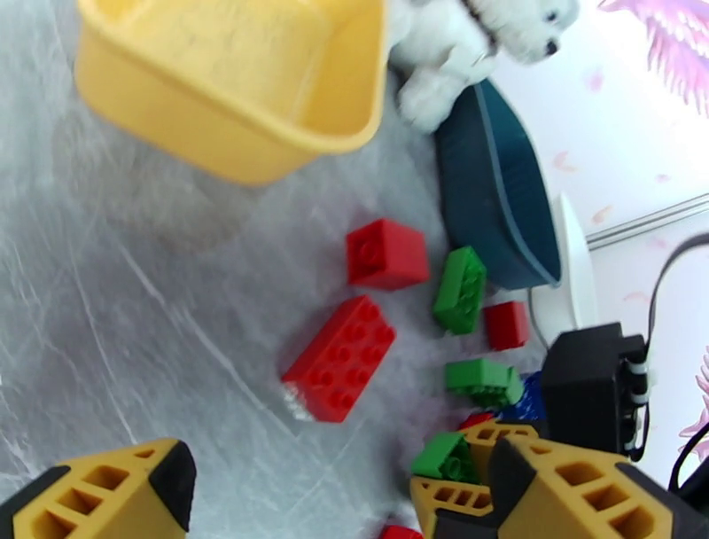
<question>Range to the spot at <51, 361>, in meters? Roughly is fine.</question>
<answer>Maybe 0.10 meters.</answer>
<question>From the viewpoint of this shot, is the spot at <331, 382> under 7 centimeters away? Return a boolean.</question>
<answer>false</answer>
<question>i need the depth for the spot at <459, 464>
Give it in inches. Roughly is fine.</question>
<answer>The spot at <459, 464> sits about 7 inches away.</answer>
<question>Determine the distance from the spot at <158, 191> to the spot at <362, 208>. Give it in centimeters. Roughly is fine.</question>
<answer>About 14 centimeters apart.</answer>
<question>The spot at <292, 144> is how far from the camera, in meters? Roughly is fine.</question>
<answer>I'd estimate 0.13 meters.</answer>
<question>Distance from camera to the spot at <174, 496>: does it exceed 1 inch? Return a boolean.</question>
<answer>true</answer>
